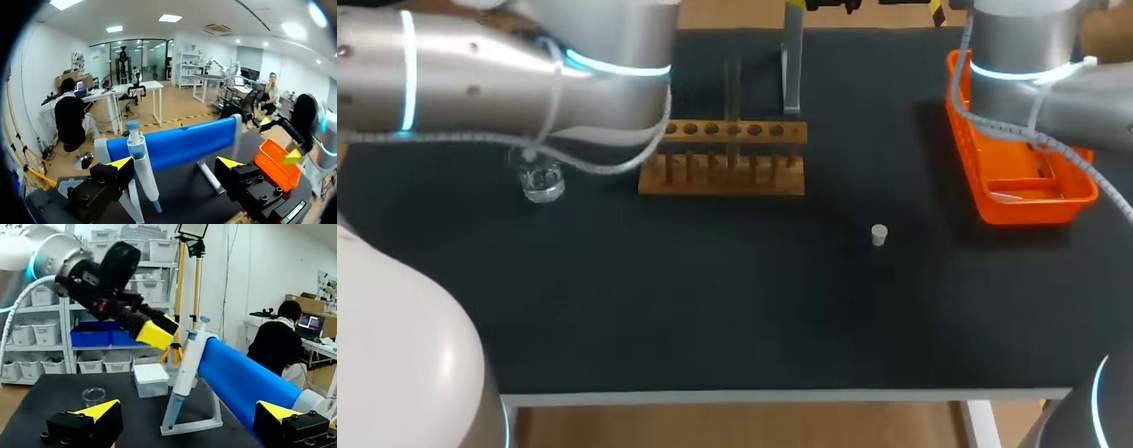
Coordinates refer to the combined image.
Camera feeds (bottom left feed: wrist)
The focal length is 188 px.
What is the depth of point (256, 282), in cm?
278.8
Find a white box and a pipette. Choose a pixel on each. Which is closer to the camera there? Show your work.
White box: at (151, 379), depth ≈ 58.1 cm
Pipette: at (184, 368), depth ≈ 32.1 cm
Comparison: 32.1 < 58.1
Closer to the camera: pipette
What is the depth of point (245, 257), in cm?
262.1
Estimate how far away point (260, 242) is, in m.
2.645
